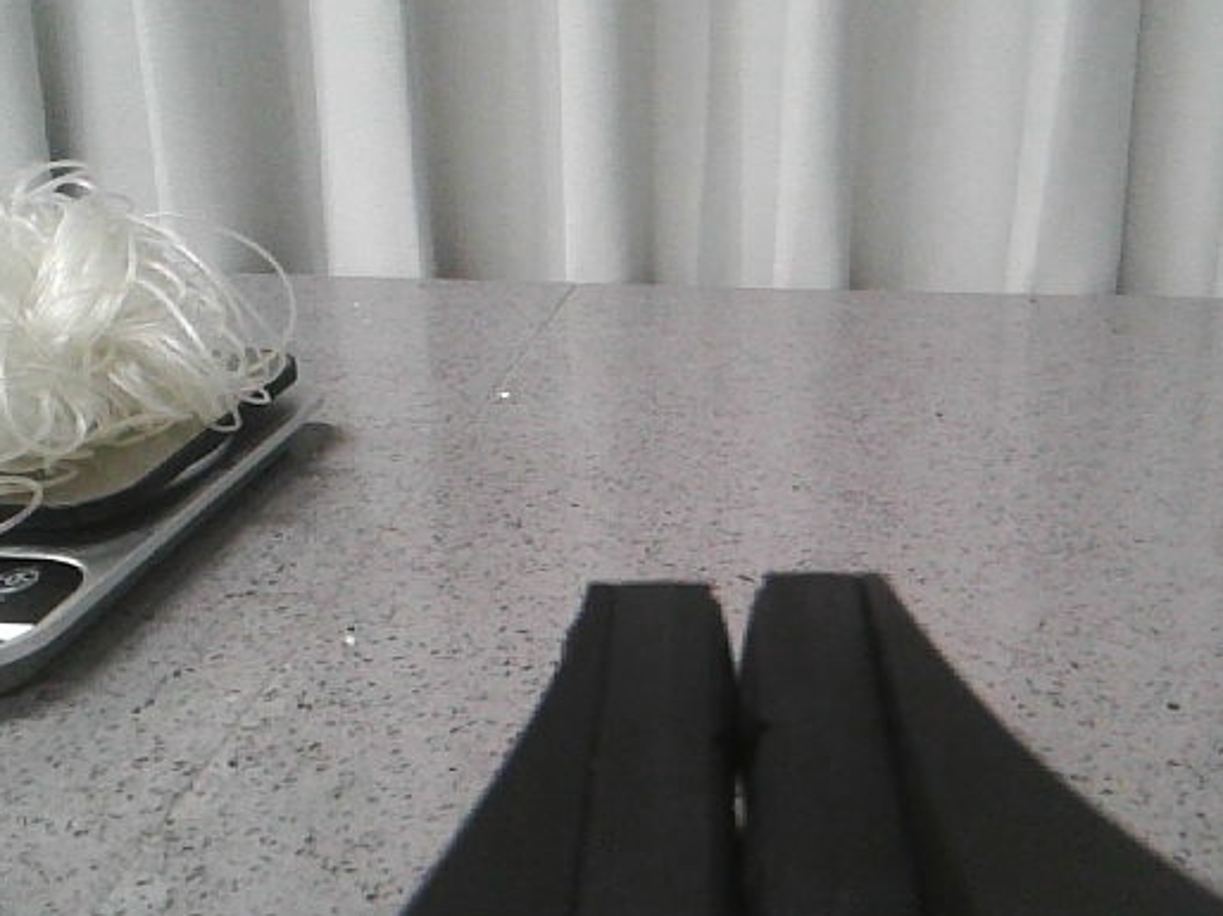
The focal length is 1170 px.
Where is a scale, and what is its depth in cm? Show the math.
Position in the image: (41, 579)
Endpoints: (76, 476), (153, 563)
Size in the image = √((153 - 76)² + (563 - 476)²) = 116 px
Physical size ≈ 3.4 cm
Distance = focal length × physical size / size in the image = 1170 × 3.4 / 116 = 34.3 cm
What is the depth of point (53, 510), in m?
0.337
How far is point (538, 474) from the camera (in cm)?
44.7
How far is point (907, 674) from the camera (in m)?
0.089
